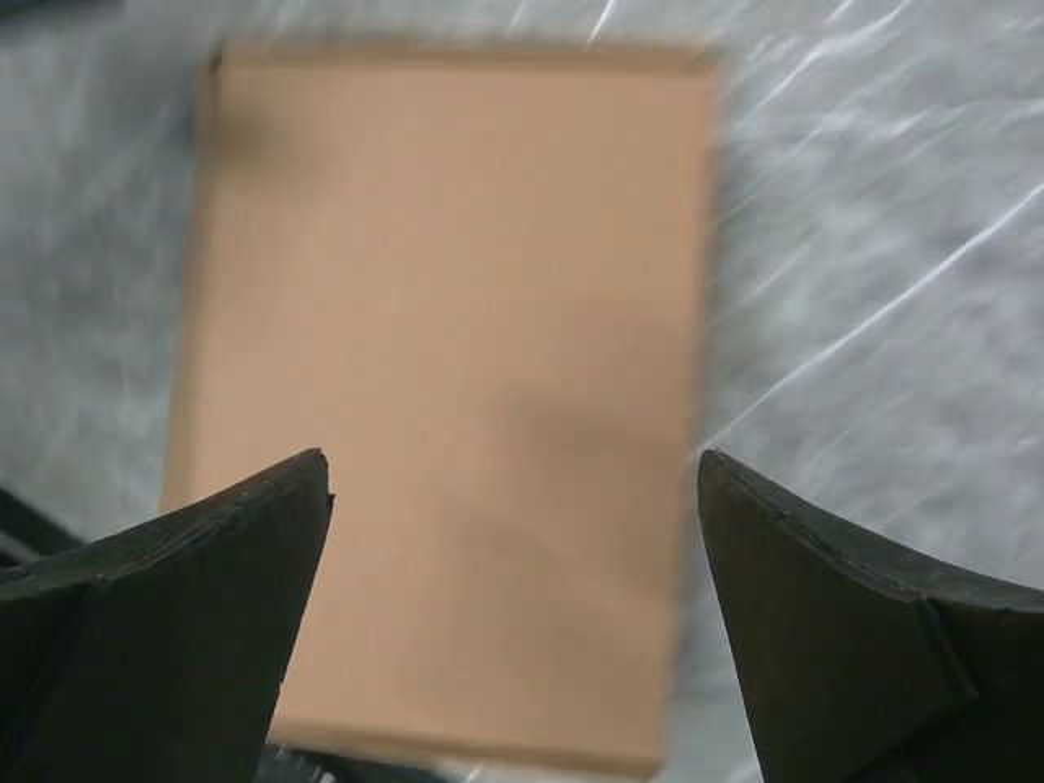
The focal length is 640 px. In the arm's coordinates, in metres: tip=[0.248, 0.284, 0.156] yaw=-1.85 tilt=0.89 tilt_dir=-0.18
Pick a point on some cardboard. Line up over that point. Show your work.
Cardboard: pixel (447, 261)
Going straight down, the gripper lands at: (548, 443)
Error right in the image ≈ -0.036 m
Error up in the image ≈ 0.065 m
Image right, in the arm's axes = (cos(yaw), sin(yaw)) = (cos(-1.85), sin(-1.85)) = (-0.276, -0.961)
Image up, in the arm's axes = (-sin(yaw), cos(yaw)) = (0.961, -0.276)
Move = error right · image right + error up · image up = -0.036 · (-0.276, -0.961) + 0.065 · (0.961, -0.276) = (0.072, 0.017) m
Goal = tip + move = (0.248, 0.284) + (0.072, 0.017) = (0.320, 0.301) m
Length of the move = √(0.072² + 0.017²) = 0.074 m
Lined up before the move (within 0.02 m)? 0.074 ≥ 0.02, so no
